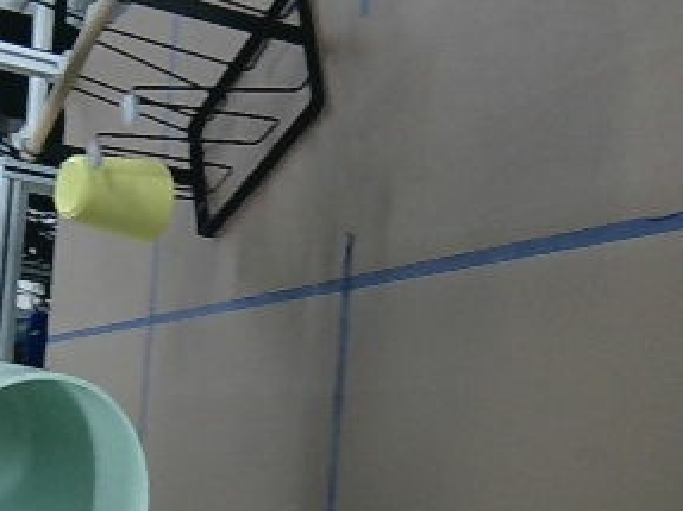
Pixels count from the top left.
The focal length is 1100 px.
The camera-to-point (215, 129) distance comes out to 108 cm.
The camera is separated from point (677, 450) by 54 cm.
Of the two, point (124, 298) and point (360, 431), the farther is point (124, 298).
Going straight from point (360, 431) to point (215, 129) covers 41 cm.
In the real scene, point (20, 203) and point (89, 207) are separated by 130 cm, point to point.
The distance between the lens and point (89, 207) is 92 cm.
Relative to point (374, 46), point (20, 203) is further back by 131 cm.
